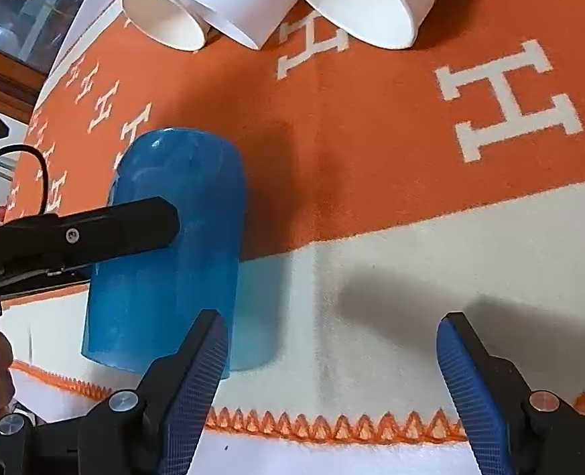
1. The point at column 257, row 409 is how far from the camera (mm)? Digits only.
165
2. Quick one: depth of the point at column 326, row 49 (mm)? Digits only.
191
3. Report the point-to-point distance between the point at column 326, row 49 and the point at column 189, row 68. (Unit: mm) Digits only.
127
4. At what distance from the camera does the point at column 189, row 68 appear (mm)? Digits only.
275
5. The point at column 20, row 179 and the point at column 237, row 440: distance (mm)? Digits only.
608
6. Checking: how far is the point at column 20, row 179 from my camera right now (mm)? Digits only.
565
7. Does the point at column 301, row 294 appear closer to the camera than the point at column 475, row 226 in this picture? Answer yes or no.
no
